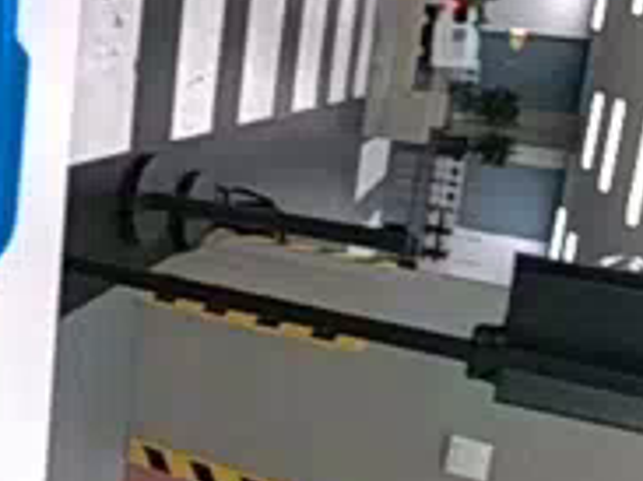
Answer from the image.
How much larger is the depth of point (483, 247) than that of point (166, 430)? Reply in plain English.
Behind point (166, 430), at a greater camera distance, sits point (483, 247), by 10.61 metres.

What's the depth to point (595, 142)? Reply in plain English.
Relative to the camera, point (595, 142) sits at a depth of 10.99 metres.

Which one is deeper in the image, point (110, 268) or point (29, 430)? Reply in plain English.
Comparing point (110, 268) and point (29, 430), the more distant object is point (110, 268).

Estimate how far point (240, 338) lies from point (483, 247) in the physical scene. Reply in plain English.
Taking depth into account, point (483, 247) and point (240, 338) are 11.14 metres apart.

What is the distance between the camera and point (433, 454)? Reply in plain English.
As far as I can tell, point (433, 454) is 2.54 metres from the camera.

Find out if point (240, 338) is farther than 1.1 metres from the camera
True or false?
True.

